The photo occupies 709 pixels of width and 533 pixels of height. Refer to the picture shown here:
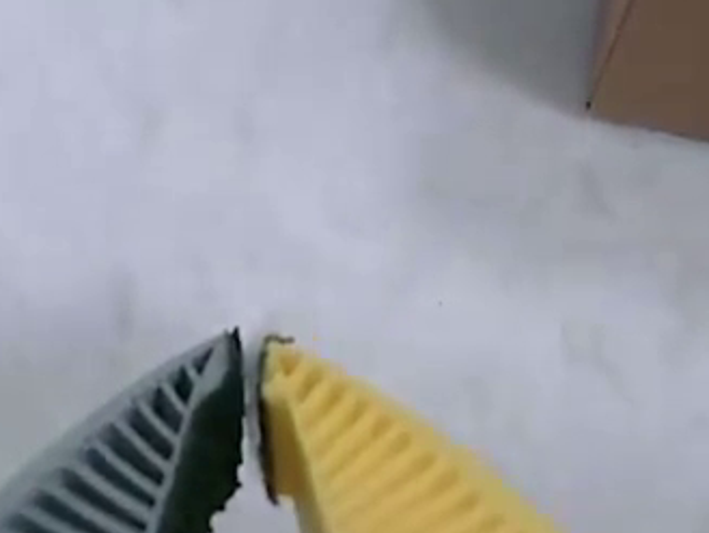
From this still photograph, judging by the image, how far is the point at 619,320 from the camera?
174mm

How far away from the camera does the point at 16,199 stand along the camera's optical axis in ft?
0.60

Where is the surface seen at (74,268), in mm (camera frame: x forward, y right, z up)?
(179, -52, 0)

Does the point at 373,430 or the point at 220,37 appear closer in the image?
the point at 373,430

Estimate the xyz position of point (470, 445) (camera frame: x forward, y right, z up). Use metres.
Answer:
(0.167, 0.019, -0.030)

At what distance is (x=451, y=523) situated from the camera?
0.326 ft

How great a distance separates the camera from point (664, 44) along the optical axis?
167mm

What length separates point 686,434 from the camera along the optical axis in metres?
0.17

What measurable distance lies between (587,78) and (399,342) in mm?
64

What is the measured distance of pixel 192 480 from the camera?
10.7cm

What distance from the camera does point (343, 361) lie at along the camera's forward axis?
17.2 centimetres

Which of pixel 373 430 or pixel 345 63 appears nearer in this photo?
pixel 373 430

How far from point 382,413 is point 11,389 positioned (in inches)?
3.36

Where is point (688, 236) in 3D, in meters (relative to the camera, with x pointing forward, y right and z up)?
(0.178, 0.060, 0.006)

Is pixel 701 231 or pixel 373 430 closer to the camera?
pixel 373 430

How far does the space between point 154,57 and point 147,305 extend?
0.172 ft

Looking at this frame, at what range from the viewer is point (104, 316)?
0.577 feet

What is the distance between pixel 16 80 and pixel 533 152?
0.10 m

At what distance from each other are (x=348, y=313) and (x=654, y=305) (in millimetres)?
54

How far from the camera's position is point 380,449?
0.11 meters

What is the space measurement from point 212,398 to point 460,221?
0.08 metres
